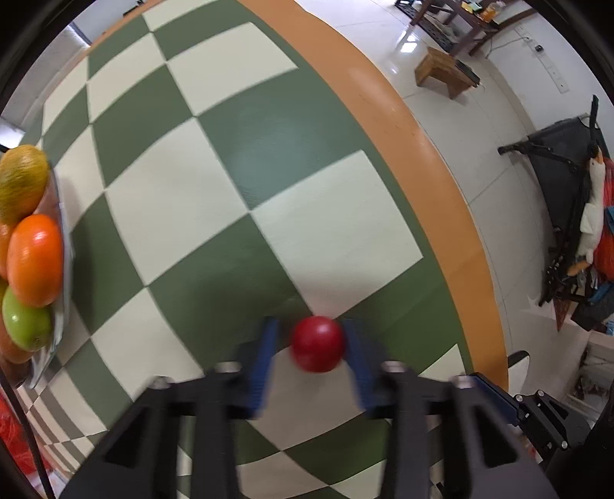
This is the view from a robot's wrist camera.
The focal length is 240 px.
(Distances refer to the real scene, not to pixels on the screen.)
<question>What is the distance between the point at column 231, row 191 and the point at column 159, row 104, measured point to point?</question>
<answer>0.097 m</answer>
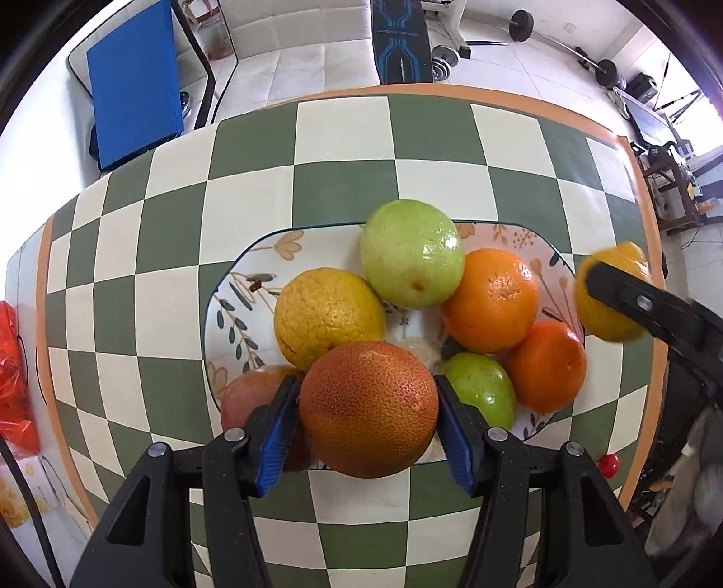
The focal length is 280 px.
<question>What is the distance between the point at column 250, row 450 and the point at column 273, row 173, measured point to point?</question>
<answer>0.200 m</answer>
